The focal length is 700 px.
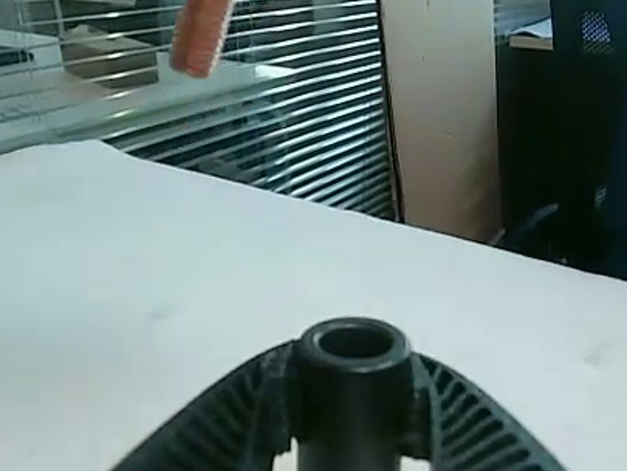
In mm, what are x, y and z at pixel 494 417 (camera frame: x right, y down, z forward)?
(28, 29, 107)

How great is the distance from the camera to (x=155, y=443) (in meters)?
0.103

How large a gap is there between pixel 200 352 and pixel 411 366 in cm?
28.5

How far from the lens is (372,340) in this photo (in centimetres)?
12.8

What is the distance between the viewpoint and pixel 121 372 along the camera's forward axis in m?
0.377

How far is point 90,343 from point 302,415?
307mm

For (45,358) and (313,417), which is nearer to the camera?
(313,417)

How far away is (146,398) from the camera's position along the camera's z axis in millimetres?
355

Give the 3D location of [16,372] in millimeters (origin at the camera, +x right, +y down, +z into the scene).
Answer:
(-155, 72, 382)

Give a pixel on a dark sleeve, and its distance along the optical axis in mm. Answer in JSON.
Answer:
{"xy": [353, 423], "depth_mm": 119}

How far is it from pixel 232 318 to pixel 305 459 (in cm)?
30.4

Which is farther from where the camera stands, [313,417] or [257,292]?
[257,292]

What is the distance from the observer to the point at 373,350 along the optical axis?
0.423 feet

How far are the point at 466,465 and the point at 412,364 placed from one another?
0.096 feet

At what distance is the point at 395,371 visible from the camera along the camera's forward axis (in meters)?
0.117

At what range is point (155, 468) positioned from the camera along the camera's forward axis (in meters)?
0.097

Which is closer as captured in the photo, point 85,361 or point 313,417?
point 313,417

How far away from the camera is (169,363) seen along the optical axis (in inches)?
15.07
